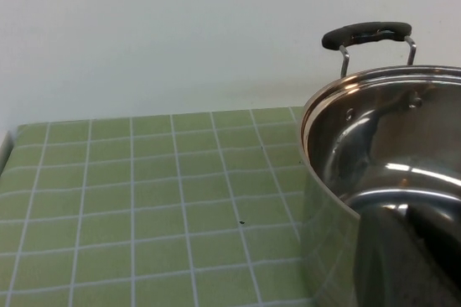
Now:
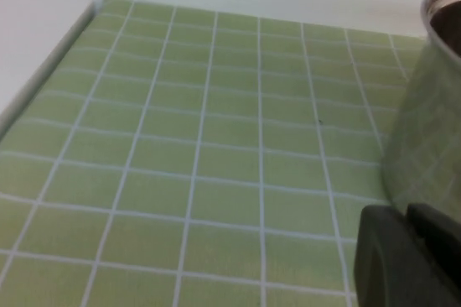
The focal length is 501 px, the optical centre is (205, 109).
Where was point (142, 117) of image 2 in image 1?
[75, 261]
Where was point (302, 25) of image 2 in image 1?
[211, 114]
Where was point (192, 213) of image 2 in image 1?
out of view
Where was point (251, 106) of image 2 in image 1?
[176, 221]
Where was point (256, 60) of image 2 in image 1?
[175, 166]
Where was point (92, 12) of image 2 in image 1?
[9, 144]
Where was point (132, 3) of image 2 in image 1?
[48, 126]
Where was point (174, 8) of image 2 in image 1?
[90, 123]
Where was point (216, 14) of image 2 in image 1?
[131, 120]
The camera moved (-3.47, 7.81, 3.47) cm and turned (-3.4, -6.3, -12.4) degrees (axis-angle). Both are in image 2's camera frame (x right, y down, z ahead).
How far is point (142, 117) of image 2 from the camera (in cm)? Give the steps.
In image 1: (75, 261)
Lens distortion: small
Corrected for the turn = (75, 261) rotated by (3.4, 6.3, 12.4) degrees = (108, 202)
Parallax in y = 202 − 117 = 85 px
Pixels from centre = 202 − 109 = 93 px
Depth = (focal length × move down − pixels from centre × move ahead) ÷ parallax = (501 × 7.81 − 93 × 3.47) ÷ 85 = (3912.81 − 322.71) ÷ 85 = 3590.1 ÷ 85 = 42.2 cm
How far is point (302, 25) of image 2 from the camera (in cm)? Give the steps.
In image 1: (211, 114)
Lens distortion: small
Corrected for the turn = (211, 114) rotated by (3.4, 6.3, 12.4) degrees = (268, 92)
Parallax in y = 92 − 25 = 67 px
Pixels from centre = 92 − 109 = -17 px
Depth = (focal length × move down − pixels from centre × move ahead) ÷ parallax = (501 × 7.81 − (-17) × 3.47) ÷ 67 = (3912.81 − (-58.99)) ÷ 67 = 3971.8 ÷ 67 = 59.3 cm
